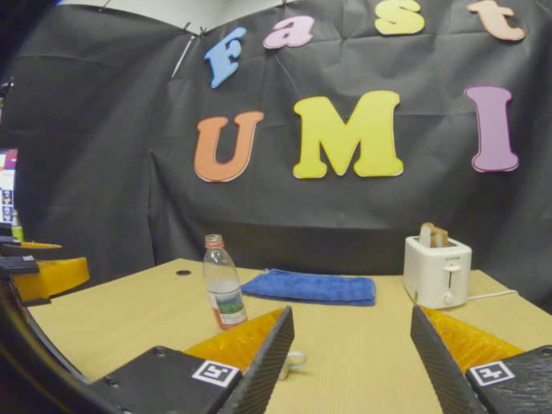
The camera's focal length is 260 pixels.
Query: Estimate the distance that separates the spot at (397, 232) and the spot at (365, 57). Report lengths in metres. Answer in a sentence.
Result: A straight line from the spot at (397, 232) to the spot at (365, 57) would be 0.713 metres long.
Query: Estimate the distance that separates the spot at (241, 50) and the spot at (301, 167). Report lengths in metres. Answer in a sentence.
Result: A straight line from the spot at (241, 50) to the spot at (301, 167) would be 0.776 metres long.
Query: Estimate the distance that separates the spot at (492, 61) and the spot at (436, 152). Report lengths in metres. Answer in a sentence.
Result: A straight line from the spot at (492, 61) to the spot at (436, 152) would be 0.461 metres long.
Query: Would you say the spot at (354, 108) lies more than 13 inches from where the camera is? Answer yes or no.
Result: yes
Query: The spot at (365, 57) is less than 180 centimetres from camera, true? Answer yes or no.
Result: yes
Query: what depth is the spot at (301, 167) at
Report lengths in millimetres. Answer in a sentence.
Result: The camera sees the spot at (301, 167) at a depth of 834 millimetres.
